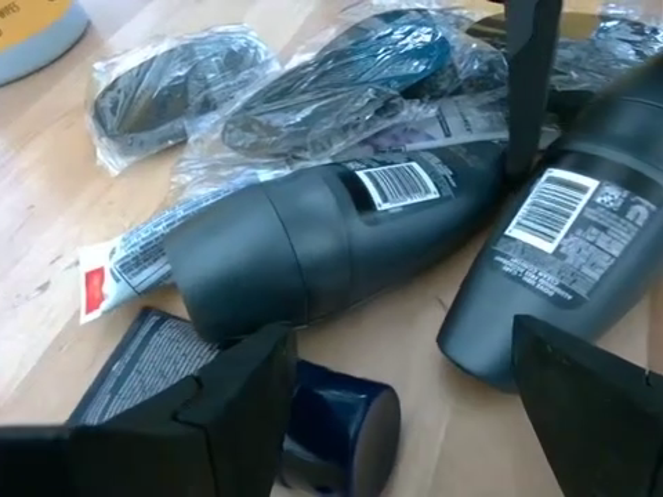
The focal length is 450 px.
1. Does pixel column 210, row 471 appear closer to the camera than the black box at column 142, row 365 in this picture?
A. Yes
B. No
A.
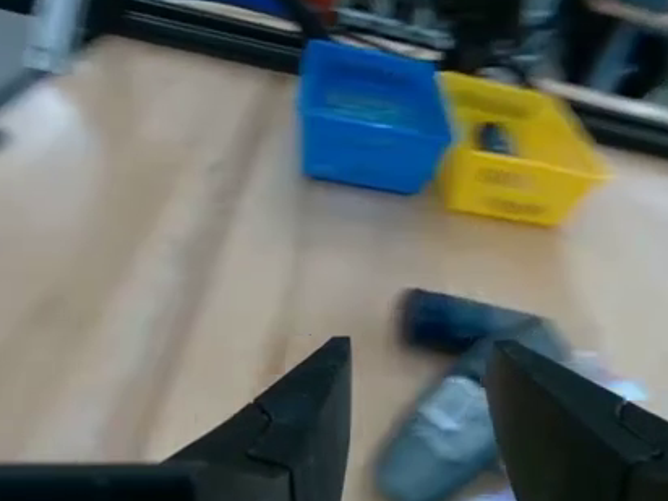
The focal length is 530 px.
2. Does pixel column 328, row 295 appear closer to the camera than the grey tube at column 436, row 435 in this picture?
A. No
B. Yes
A.
